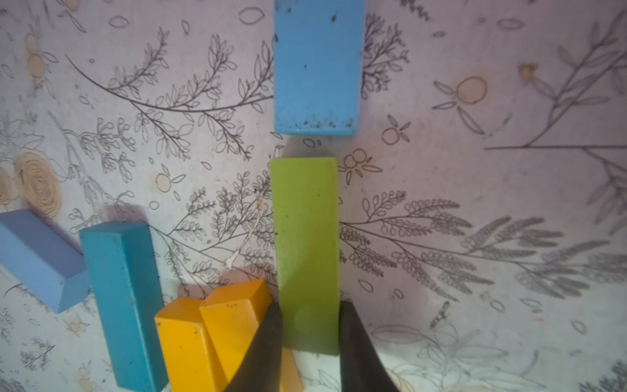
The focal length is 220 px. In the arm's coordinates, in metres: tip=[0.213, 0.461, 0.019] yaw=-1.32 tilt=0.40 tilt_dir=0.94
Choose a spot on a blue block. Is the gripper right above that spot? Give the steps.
Blue block: at (317, 67)
Spot straight below the gripper: (311, 317)
Gap right in the image: about 0.003 m
Gap up in the image: about 0.090 m
Image right, in the arm's axes = (cos(yaw), sin(yaw)) = (cos(-1.32), sin(-1.32)) = (0.248, -0.969)
Image up, in the arm's axes = (-sin(yaw), cos(yaw)) = (0.969, 0.248)
Move = gap right * image right + gap up * image up = 0.003 * (0.248, -0.969) + 0.090 * (0.969, 0.248) = (0.088, 0.019) m
Target = tip + move = (0.213, 0.461) + (0.088, 0.019) = (0.301, 0.480) m
Distance to move = sqrt(0.088^2 + 0.019^2) = 0.090 m
Lined up (within 0.02 m)? 0.090 >= 0.02, so no
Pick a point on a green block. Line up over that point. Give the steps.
Green block: at (306, 237)
Spot straight below the gripper: (311, 317)
Gap right in the image: about 0.000 m
Gap up in the image: about 0.037 m
Image right, in the arm's axes = (cos(yaw), sin(yaw)) = (cos(-1.32), sin(-1.32)) = (0.248, -0.969)
Image up, in the arm's axes = (-sin(yaw), cos(yaw)) = (0.969, 0.248)
Move = gap right * image right + gap up * image up = 0.000 * (0.248, -0.969) + 0.037 * (0.969, 0.248) = (0.036, 0.009) m
Target = tip + move = (0.213, 0.461) + (0.036, 0.009) = (0.249, 0.470) m
Distance to move = sqrt(0.036^2 + 0.009^2) = 0.037 m
Lined up already (within 0.02 m)? 0.037 >= 0.02, so no
